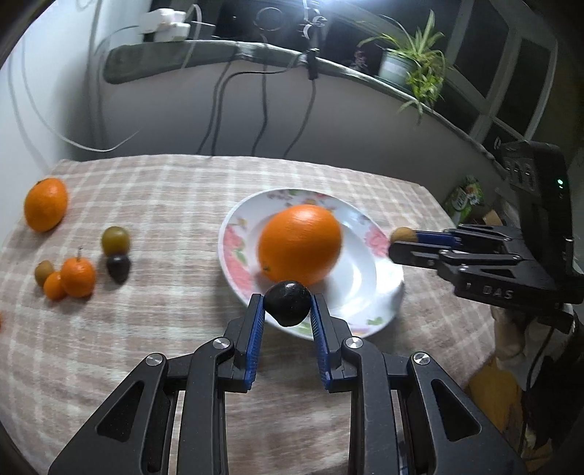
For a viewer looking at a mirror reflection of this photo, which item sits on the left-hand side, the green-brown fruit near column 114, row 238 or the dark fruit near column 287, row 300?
The dark fruit
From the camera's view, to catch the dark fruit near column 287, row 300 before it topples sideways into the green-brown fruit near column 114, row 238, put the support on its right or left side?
Left
